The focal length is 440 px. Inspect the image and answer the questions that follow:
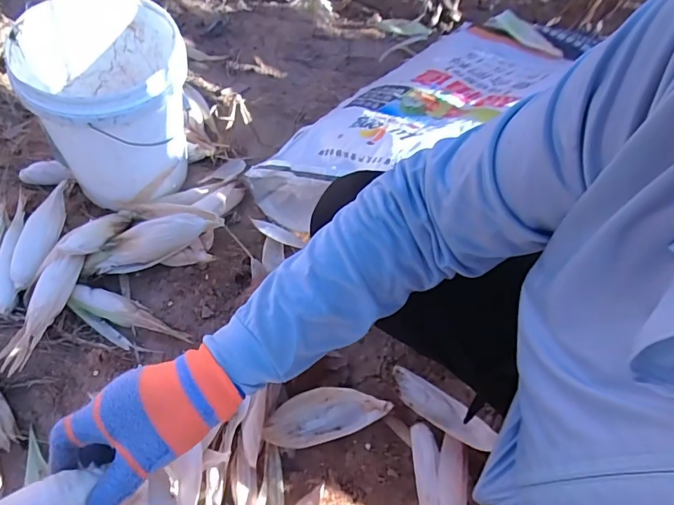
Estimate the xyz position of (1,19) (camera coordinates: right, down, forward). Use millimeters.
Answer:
(-1038, -723, 1209)

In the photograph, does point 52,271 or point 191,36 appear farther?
point 191,36

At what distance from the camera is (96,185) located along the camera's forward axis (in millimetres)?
822

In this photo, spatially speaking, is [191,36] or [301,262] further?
[191,36]

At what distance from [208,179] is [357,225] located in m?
0.705

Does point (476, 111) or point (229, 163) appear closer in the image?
point (476, 111)

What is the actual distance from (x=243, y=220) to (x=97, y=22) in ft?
1.544

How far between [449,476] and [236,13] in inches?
59.49

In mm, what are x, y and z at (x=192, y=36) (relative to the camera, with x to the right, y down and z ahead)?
(-464, -694, 1338)

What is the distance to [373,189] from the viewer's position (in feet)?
1.198

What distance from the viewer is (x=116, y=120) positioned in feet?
2.133

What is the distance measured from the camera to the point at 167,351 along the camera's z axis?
2.544 ft

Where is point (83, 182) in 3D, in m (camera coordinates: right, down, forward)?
(-0.516, -0.142, 0.827)

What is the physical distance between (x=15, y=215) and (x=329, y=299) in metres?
0.842

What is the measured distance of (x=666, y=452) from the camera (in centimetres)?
22.6

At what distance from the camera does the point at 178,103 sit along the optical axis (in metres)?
0.849

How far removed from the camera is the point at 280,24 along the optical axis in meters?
1.402

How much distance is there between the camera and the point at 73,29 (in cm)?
74.3

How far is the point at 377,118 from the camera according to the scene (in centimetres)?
86.8

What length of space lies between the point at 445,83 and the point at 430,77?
45 millimetres

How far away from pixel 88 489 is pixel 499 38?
50.70 inches

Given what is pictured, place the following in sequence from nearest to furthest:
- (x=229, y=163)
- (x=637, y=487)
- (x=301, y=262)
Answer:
(x=637, y=487), (x=301, y=262), (x=229, y=163)

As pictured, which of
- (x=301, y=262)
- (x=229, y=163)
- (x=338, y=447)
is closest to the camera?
(x=301, y=262)
